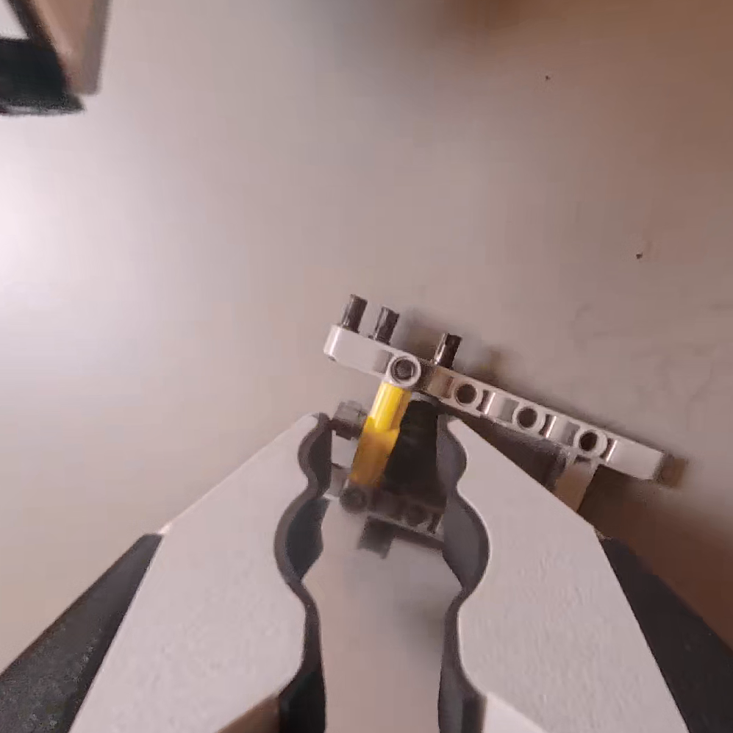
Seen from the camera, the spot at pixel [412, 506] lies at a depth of 142 mm.
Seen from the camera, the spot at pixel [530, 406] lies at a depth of 143 mm.
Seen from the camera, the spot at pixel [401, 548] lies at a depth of 158 mm.
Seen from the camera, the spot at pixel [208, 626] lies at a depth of 74 mm.
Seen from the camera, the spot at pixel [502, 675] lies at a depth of 66 mm.
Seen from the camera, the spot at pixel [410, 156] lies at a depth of 157 mm.
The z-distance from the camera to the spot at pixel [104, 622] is 75 mm.
